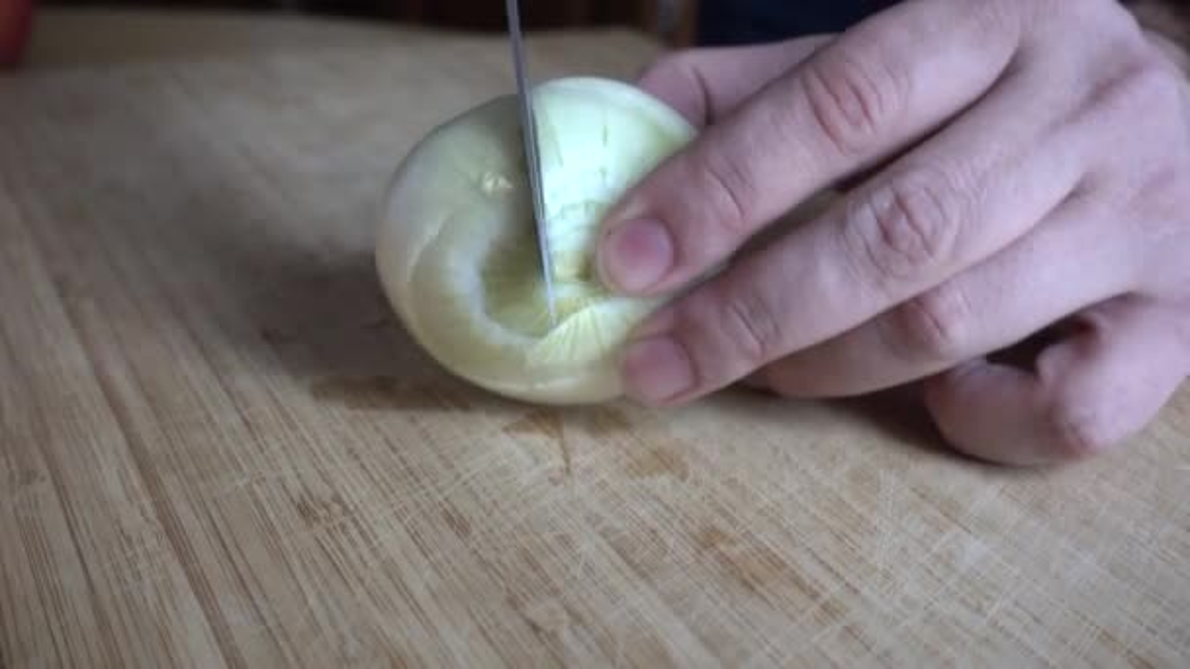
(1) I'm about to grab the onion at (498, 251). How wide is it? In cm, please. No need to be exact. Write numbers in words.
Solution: Six centimetres
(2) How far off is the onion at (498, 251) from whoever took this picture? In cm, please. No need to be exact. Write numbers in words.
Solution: Twenty-eight centimetres
